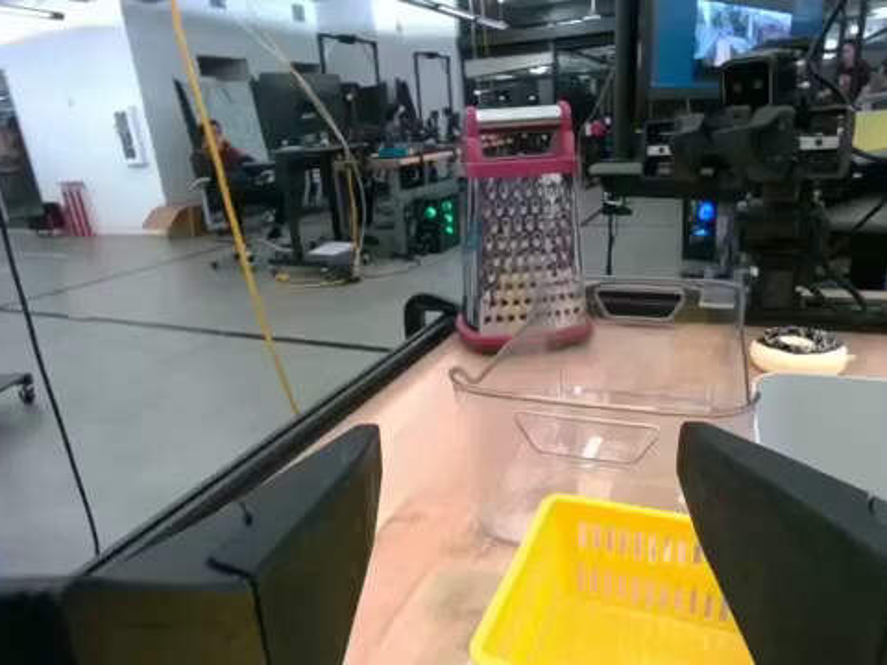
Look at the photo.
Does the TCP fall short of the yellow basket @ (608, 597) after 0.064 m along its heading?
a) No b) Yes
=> b)
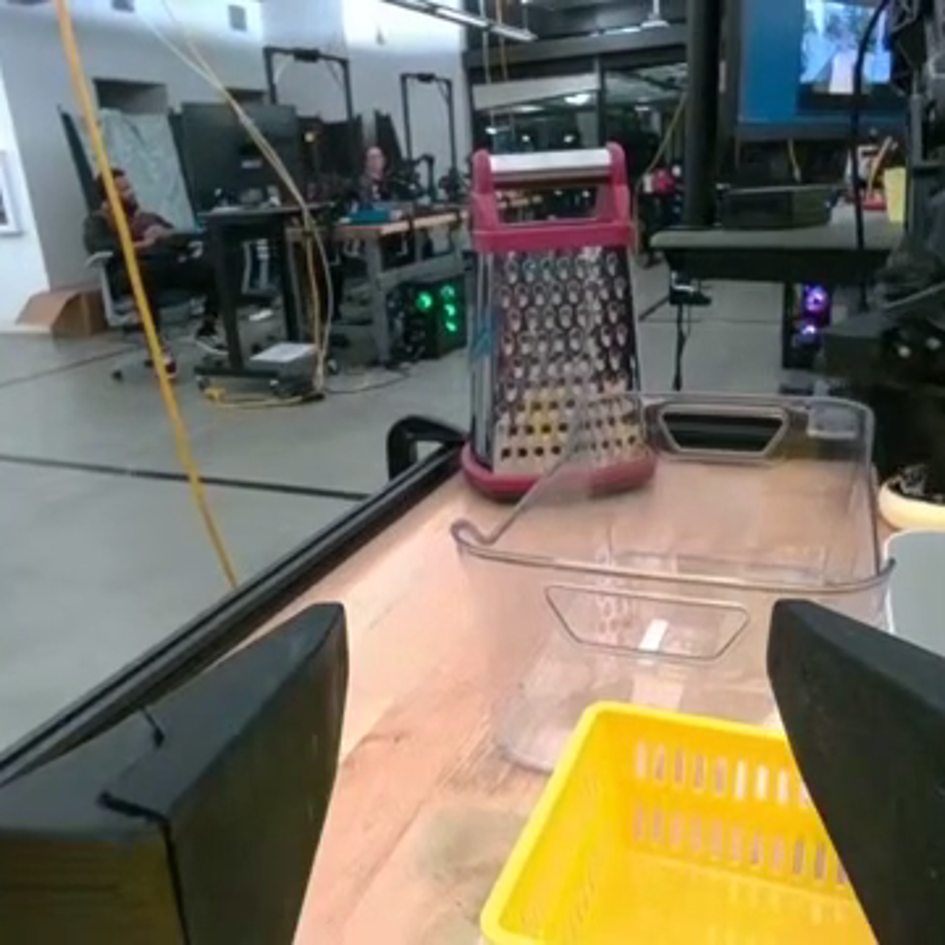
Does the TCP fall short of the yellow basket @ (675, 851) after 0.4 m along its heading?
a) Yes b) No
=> b)
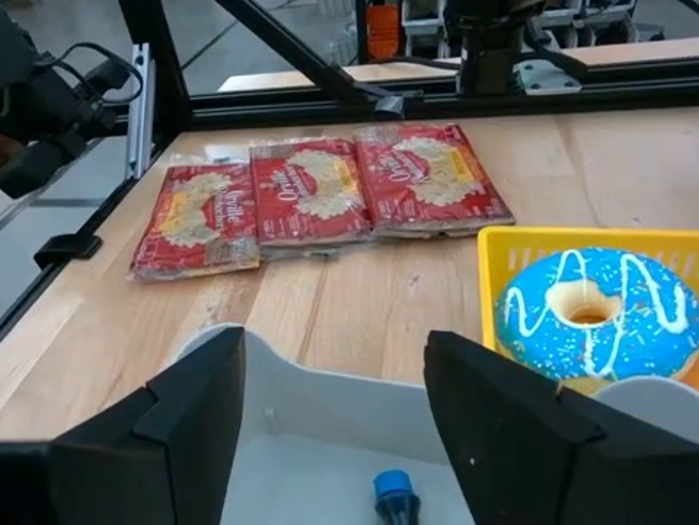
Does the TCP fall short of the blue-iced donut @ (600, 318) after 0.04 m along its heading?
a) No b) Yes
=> b)
